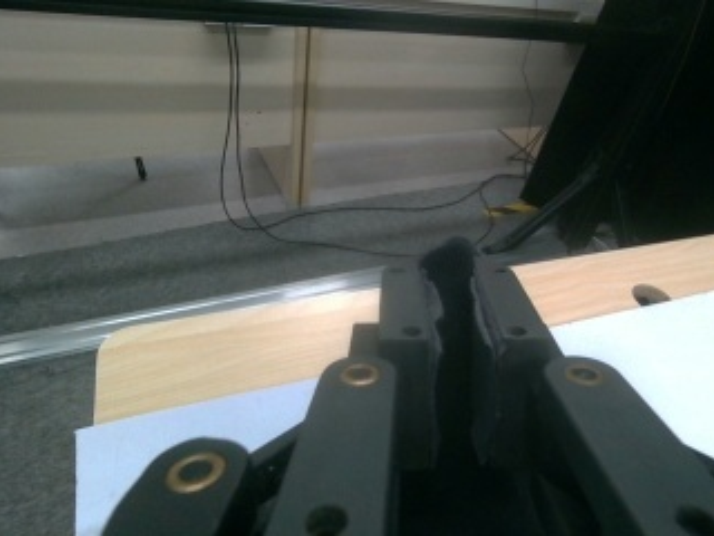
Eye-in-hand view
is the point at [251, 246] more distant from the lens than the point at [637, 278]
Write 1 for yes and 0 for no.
1

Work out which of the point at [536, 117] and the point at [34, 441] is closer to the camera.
the point at [34, 441]

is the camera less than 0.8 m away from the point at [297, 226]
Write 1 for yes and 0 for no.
0

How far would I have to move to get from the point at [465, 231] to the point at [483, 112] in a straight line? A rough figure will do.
0.4 m

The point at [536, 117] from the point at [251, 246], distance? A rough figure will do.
1.2 m

